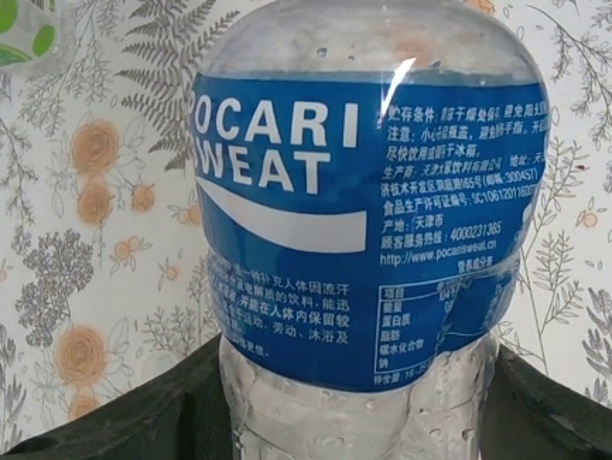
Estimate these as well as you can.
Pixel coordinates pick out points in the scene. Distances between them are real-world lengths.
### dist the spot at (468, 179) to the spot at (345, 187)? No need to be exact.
Around 17 mm.

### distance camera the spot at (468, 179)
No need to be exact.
Around 75 mm.

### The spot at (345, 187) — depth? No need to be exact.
Around 73 mm.

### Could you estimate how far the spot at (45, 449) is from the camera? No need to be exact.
Around 74 mm.

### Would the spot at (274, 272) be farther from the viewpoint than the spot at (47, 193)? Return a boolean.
False

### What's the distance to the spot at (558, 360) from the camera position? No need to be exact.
Around 292 mm.

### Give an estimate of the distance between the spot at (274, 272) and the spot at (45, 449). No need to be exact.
Around 39 mm.

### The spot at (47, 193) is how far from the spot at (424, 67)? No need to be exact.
Around 403 mm.

